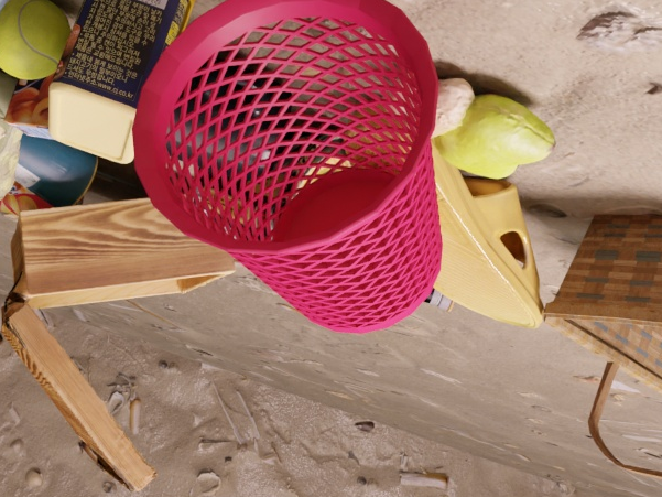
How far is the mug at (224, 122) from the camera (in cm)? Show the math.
Opposite edges: (165, 112), (298, 112)
Real size ~ 10.2 cm
Apparent size = 298 - 165 = 133 px
Focal length ~ 1010 px
Depth = focal length * real size / apparent size = 1010 * 10.2 / 133 = 77.5 cm
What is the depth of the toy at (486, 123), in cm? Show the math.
Opposite edges: (433, 135), (554, 136)
Real size ~ 8.5 cm
Apparent size = sqrt((554 - 433)**2 + (136 - 135)**2) = 121 px
Depth = focal length * real size / apparent size = 1010 * 8.5 / 121 = 71.0 cm
